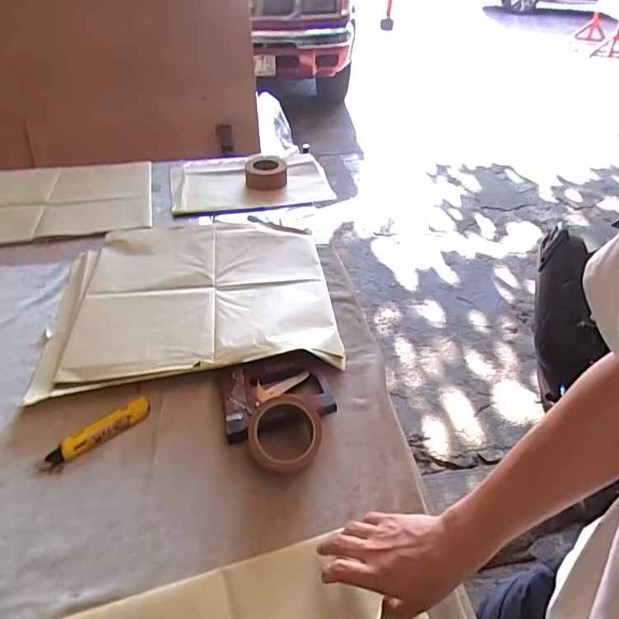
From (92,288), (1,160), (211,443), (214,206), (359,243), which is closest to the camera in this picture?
(211,443)

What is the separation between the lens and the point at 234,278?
938 mm

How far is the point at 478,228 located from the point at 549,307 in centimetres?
136.5

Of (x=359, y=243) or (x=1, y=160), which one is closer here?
(x=1, y=160)

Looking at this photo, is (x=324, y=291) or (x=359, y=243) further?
(x=359, y=243)

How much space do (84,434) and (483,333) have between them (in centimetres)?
167.3

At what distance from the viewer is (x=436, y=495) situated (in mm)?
1416

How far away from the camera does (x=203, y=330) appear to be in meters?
0.819

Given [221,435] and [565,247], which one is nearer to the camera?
[221,435]

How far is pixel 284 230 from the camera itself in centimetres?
106.1

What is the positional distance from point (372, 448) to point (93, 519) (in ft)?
1.212

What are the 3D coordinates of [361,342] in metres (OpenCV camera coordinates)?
(0.092, 0.057, 0.841)

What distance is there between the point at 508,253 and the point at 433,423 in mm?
1204

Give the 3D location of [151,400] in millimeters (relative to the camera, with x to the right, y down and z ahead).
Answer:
(-235, 135, 711)

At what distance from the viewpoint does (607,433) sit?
0.415 m

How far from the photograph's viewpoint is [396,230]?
8.407 ft

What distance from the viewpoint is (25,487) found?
0.616 metres

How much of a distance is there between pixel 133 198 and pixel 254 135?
118.0 centimetres

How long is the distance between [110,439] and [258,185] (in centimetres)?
81.3

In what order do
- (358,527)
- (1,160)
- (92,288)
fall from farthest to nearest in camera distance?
(1,160)
(92,288)
(358,527)

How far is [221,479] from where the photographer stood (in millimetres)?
632

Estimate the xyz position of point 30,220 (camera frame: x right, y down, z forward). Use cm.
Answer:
(-67.6, -21.6, 115.7)

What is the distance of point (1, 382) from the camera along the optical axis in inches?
29.56
